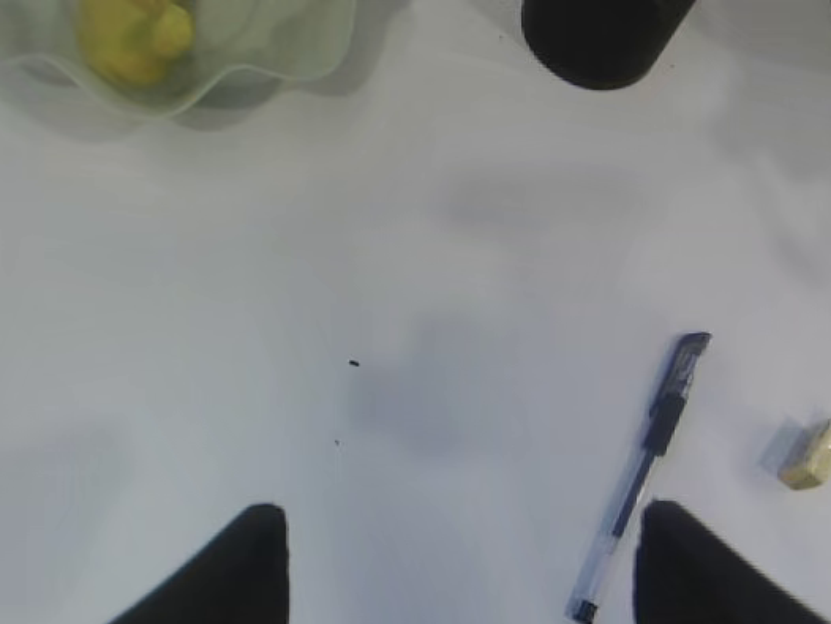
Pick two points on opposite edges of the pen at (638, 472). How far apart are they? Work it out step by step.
Real size ≈ 14.7 cm
Edge pixels: (577, 623), (696, 332)
Size in pixels = √((696 − 577)² + (623 − 332)²) = 314 px
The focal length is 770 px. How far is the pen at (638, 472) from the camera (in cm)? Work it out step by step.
Distance = focal length × real size / size in pixels = 770 × 14.7 / 314 = 36.0 cm
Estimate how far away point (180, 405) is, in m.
0.32
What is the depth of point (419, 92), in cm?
39.2
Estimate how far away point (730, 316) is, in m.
0.39
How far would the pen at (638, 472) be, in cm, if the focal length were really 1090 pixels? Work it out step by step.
Distance = focal length × real size / size in pixels = 1090 × 14.7 / 314 = 51.0 cm
